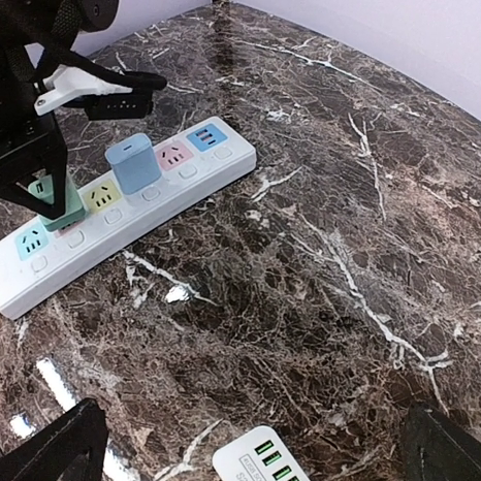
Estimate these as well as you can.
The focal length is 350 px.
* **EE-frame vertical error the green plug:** 16 millimeters up
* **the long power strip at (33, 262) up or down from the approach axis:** down
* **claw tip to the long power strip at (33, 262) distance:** 283 millimeters
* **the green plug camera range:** 270 millimeters
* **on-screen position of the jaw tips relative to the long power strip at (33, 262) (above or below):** below
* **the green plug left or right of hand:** left
